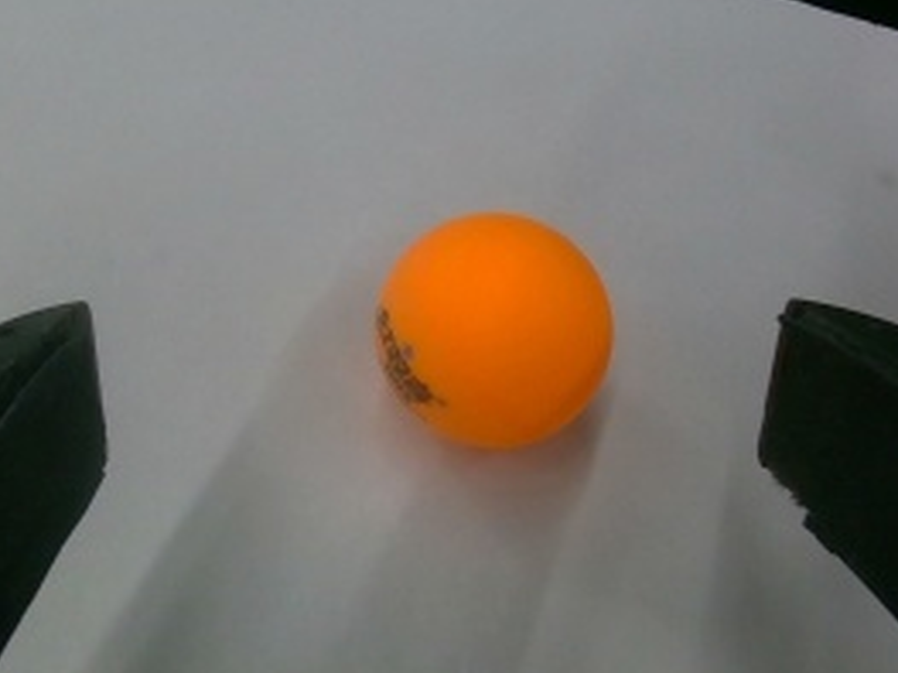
**Grasp planning: width of the orange ball?**
38 mm

**What is the depth value of the orange ball?**
112 mm

